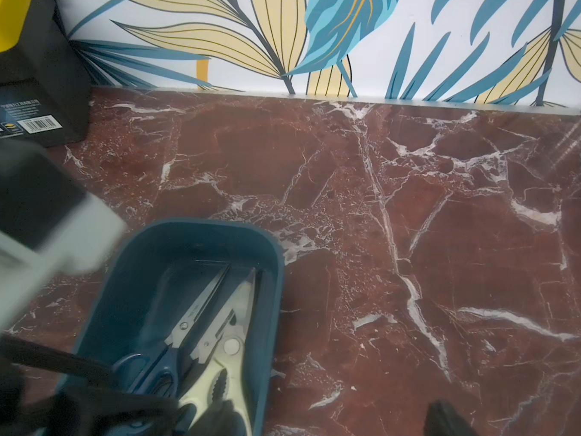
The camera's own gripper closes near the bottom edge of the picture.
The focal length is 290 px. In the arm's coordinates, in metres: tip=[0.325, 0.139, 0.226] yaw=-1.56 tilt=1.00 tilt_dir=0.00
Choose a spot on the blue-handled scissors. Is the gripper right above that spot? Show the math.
Blue-handled scissors: pixel (156, 379)
Going straight down, the gripper lands at: (324, 428)
Offset right in the image ≈ -0.157 m
Offset up in the image ≈ 0.035 m
Image right, in the arm's axes = (cos(yaw), sin(yaw)) = (cos(-1.56), sin(-1.56)) = (0.011, -1.000)
Image up, in the arm's axes = (-sin(yaw), cos(yaw)) = (1.000, 0.011)
Move = offset right * image right + offset up * image up = -0.157 * (0.011, -1.000) + 0.035 * (1.000, 0.011) = (0.033, 0.157) m
Goal = tip + move = (0.325, 0.139) + (0.033, 0.157) = (0.358, 0.296) m
Distance to move = sqrt(0.033^2 + 0.157^2) = 0.160 m
Lined up (within 0.02 m)? 0.160 >= 0.02, so no
